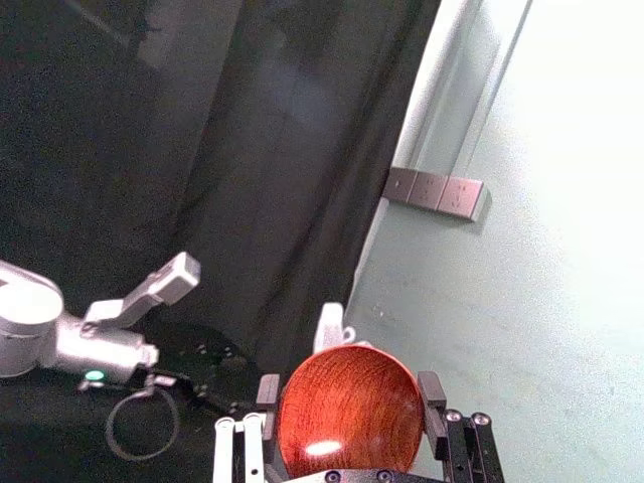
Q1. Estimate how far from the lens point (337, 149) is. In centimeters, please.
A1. about 99.3 cm

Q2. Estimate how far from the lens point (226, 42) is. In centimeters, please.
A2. about 80.2 cm

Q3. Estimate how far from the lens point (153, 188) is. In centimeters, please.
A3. about 79.9 cm

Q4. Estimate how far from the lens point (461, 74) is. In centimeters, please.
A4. about 101.3 cm

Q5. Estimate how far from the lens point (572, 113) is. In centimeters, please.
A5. about 81.6 cm

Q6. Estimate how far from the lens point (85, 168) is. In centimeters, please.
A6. about 73.0 cm

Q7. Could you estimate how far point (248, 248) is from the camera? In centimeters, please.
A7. about 94.9 cm

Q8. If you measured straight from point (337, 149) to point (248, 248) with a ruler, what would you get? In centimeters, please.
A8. about 33.1 cm

